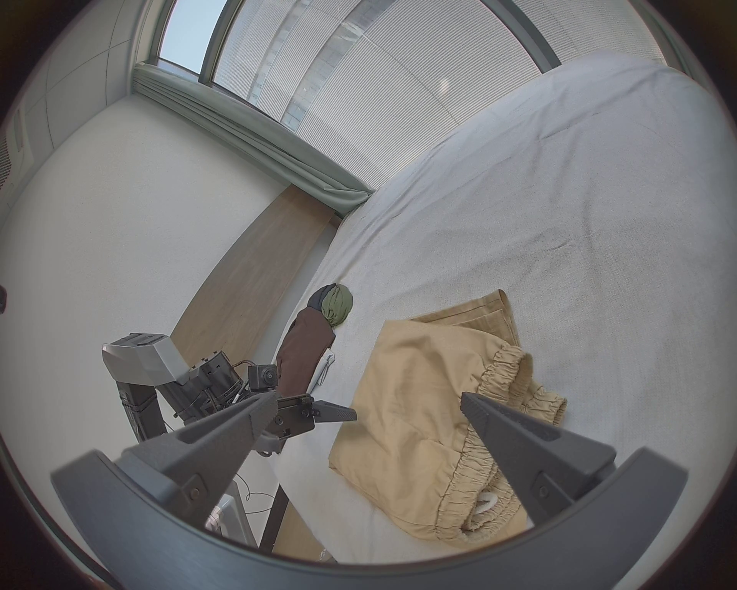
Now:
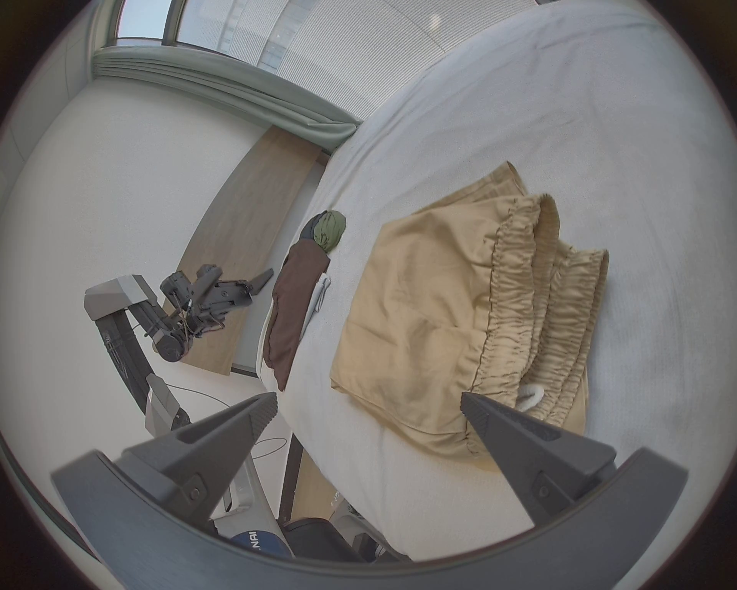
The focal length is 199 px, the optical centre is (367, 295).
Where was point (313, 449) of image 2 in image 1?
[303, 510]
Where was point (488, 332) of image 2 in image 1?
[462, 453]
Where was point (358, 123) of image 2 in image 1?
[370, 192]
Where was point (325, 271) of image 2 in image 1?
[330, 346]
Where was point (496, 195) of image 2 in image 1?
[486, 327]
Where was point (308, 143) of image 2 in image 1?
[323, 205]
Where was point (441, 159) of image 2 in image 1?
[443, 264]
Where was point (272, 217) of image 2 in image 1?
[282, 274]
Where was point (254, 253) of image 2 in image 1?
[261, 307]
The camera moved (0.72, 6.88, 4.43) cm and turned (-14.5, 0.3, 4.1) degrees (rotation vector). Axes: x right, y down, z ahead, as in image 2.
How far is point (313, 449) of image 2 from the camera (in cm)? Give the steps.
In image 1: (303, 510)
Lens distortion: too large to triangulate
Depth by eye ≈ 27.8 cm
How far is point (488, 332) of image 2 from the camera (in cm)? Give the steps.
In image 1: (462, 453)
Lens distortion: too large to triangulate
Depth by eye ≈ 12.9 cm
